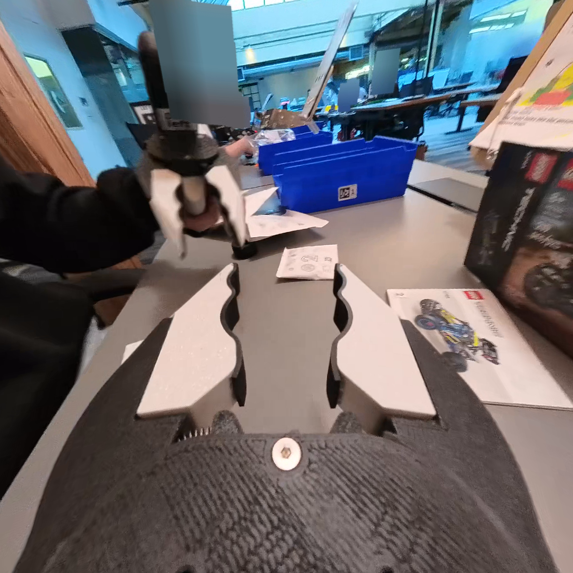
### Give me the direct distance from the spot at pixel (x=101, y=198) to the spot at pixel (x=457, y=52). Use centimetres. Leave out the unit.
719

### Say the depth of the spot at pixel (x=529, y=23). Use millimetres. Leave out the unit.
4038

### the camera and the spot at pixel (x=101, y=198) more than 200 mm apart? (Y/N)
Y

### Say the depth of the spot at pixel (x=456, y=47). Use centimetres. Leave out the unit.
467

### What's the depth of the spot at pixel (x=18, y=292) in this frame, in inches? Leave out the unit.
11

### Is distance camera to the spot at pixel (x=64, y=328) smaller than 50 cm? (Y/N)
Y

